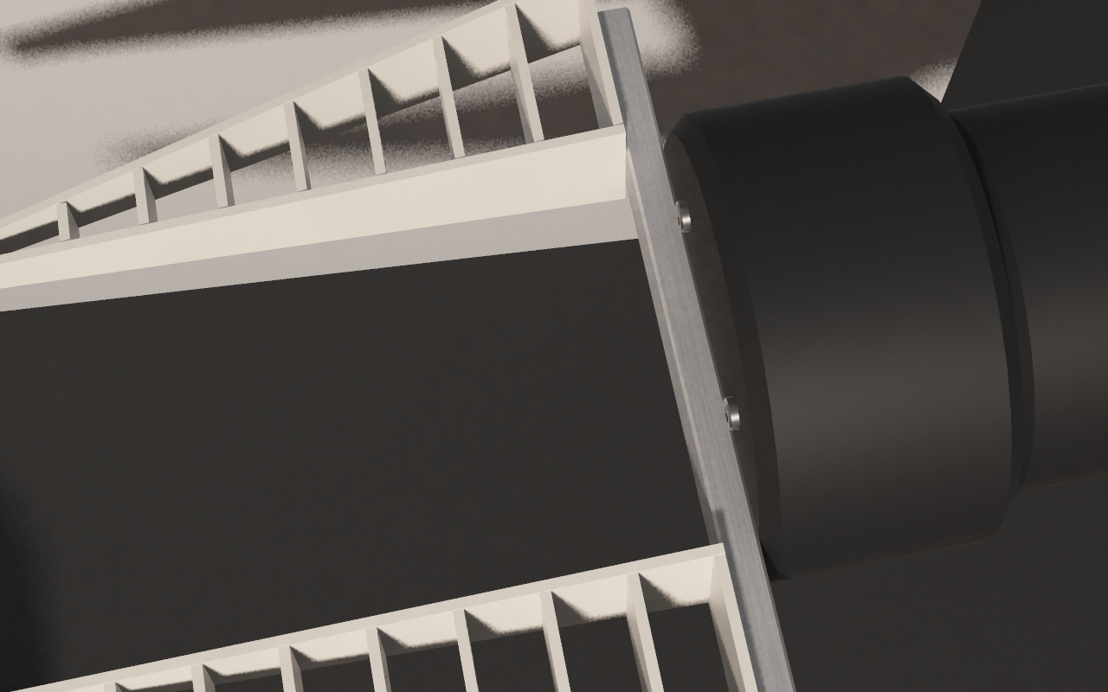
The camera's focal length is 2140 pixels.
- I need to know: is pixel (1071, 17) nearer the camera than pixel (333, 629) is? Answer yes or no.
- no
- I need to know: is pixel (247, 329) nearer the camera than pixel (912, 483) is? Answer yes or no.
- no
- depth of pixel (880, 241)
Tell me briefly.
- Pixel (880, 241) appears at a camera distance of 30.2 centimeters.
- I'd like the distance from the camera to pixel (788, 519). Tell me briefly.
- Relative to the camera, pixel (788, 519) sits at a depth of 30.9 centimeters.
- What is the Euclidean distance between pixel (912, 483) and pixel (333, 629)? Tell me briefly.
- The actual distance between pixel (912, 483) and pixel (333, 629) is close to 8.7 centimeters.
- How far away from the viewer does pixel (1100, 243) sit? Tell me briefly.
- Measured from the camera, pixel (1100, 243) is 30.9 centimeters away.
